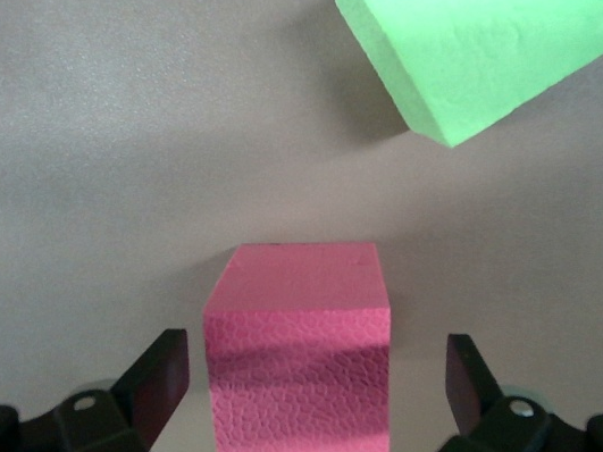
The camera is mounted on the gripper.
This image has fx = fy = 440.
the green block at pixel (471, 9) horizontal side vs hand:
Right.
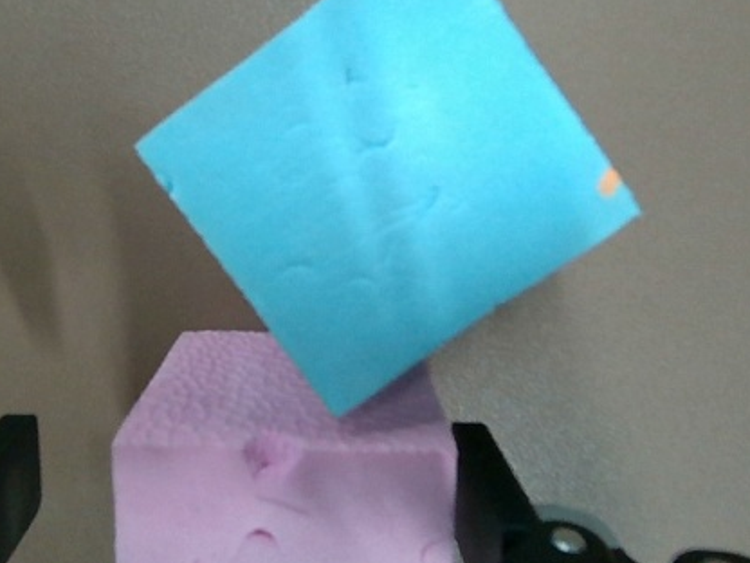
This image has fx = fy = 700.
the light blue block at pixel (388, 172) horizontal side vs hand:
Right.
